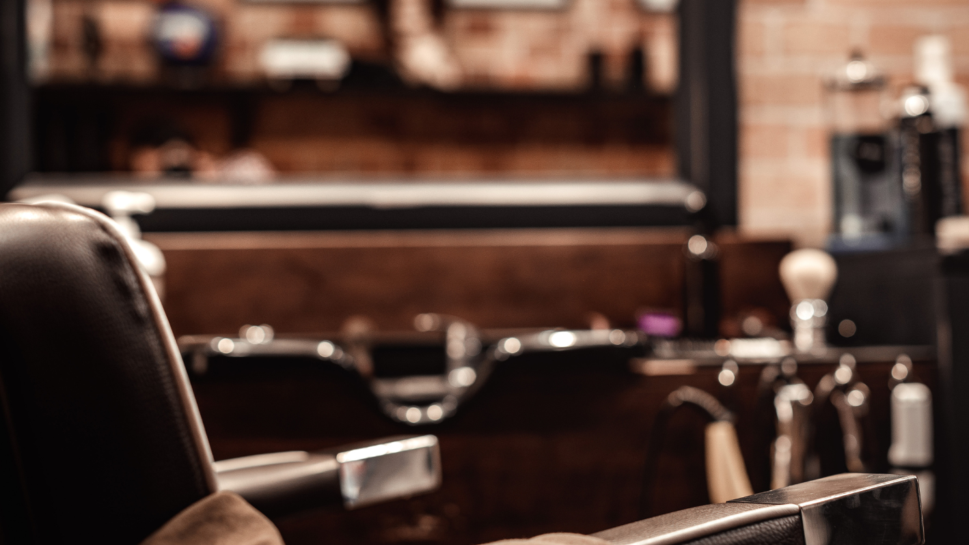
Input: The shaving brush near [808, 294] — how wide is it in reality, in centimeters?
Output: approx. 4.8 cm
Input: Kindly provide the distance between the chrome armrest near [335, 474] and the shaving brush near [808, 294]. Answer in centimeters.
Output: approx. 61.1 cm
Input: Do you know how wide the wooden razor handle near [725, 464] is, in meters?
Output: approx. 0.034 m
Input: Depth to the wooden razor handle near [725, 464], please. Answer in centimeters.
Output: approx. 94.7 cm
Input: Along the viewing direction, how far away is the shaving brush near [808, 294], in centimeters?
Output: approx. 116.2 cm
